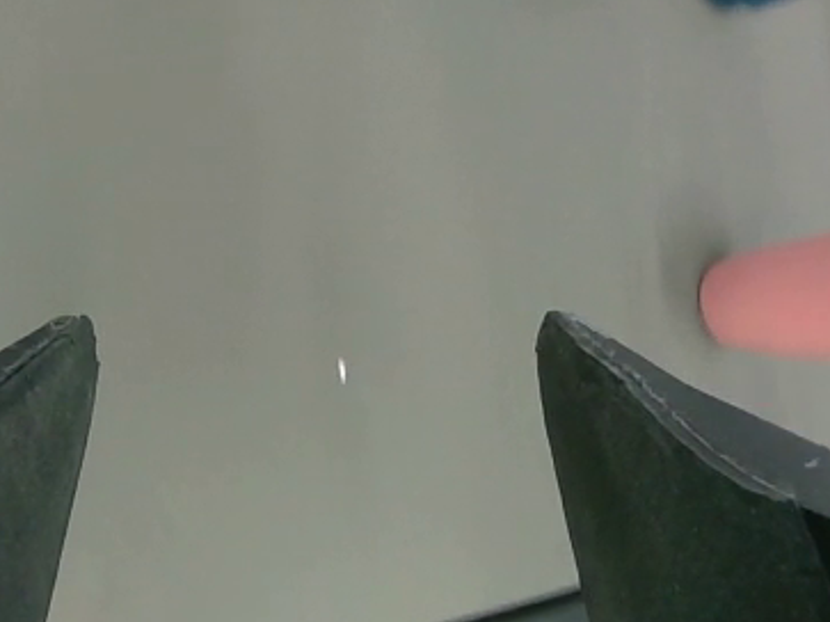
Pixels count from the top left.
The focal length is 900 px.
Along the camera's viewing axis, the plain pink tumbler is 49.2 centimeters out.
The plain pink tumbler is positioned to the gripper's right.
